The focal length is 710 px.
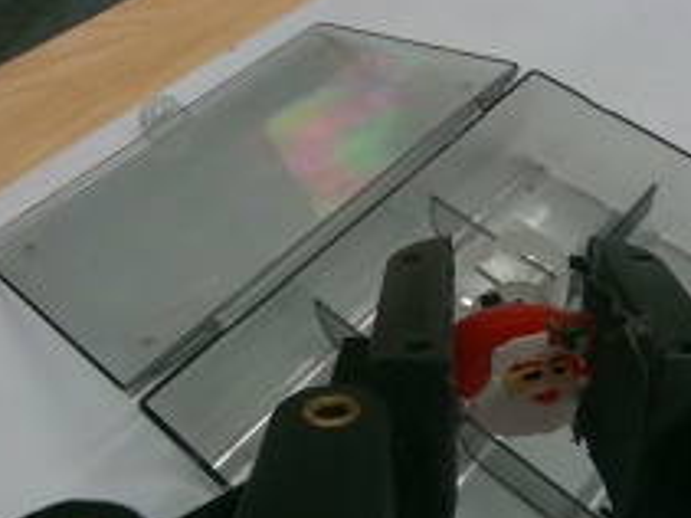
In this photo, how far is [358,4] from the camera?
36.3cm

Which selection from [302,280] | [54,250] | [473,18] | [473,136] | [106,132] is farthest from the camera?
[473,18]

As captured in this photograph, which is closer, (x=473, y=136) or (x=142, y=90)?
(x=473, y=136)

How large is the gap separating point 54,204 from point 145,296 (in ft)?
0.198

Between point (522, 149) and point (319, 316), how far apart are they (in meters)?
0.114

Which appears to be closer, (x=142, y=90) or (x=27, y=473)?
(x=27, y=473)

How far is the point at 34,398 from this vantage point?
0.830 feet

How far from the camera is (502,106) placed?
26.2 centimetres

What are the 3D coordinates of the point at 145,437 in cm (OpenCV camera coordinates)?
(-6.3, 5.8, 24.1)

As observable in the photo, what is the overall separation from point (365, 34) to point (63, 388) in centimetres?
20.6

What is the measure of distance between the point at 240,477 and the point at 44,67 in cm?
25.0

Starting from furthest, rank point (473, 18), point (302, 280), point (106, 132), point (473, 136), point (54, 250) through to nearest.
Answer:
point (473, 18), point (106, 132), point (54, 250), point (473, 136), point (302, 280)

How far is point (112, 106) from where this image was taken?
0.356m

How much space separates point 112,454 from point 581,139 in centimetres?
19.8

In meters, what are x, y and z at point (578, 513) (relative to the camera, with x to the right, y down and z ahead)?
(0.071, 0.077, 0.207)

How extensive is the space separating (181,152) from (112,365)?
98 millimetres

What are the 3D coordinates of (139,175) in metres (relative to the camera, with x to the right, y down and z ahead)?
(-0.082, -0.034, 0.304)

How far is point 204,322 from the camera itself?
0.697 ft

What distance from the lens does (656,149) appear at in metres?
0.240

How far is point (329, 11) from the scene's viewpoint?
1.182 ft

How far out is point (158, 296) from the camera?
269 mm

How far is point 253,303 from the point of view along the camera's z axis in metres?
0.216
